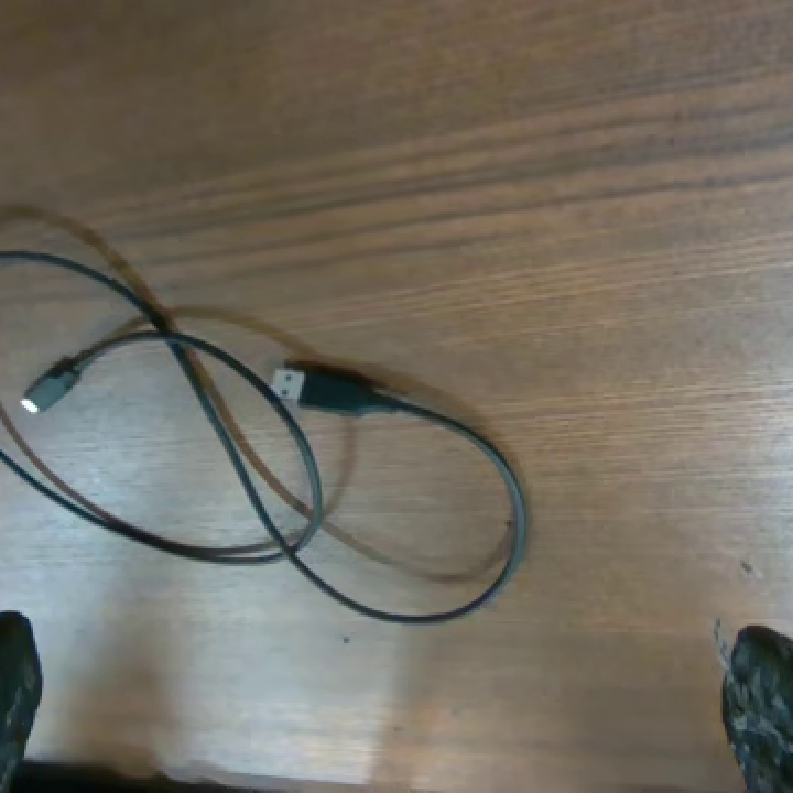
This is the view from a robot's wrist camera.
Would you be wrong to say the small plug at (58,377) is in neither the centre nor the right of the picture?
no

Turning the photo upside down by flipping it top to bottom, on which side would the small plug at (58,377) appear, left or right?
left

